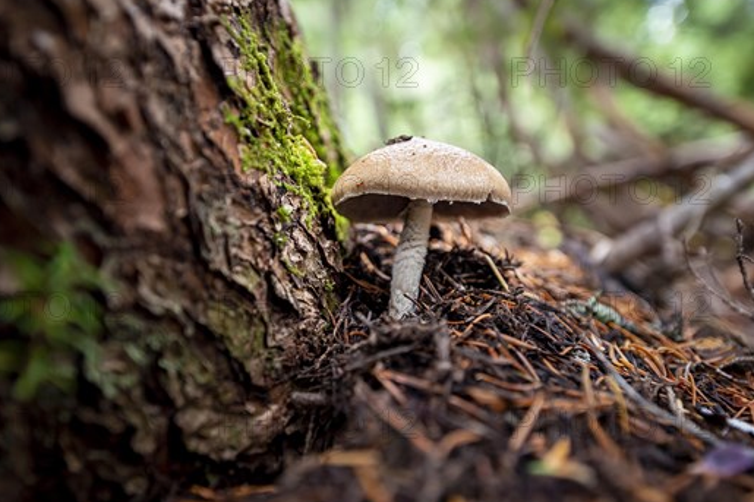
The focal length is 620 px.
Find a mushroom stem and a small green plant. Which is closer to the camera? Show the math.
Mushroom stem: at (410, 258), depth ≈ 29.0 cm
Small green plant: at (47, 322), depth ≈ 18.7 cm
Depths: 18.7 < 29.0
Closer: small green plant
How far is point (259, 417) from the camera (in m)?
0.23
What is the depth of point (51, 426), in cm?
19.6
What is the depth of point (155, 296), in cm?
20.7
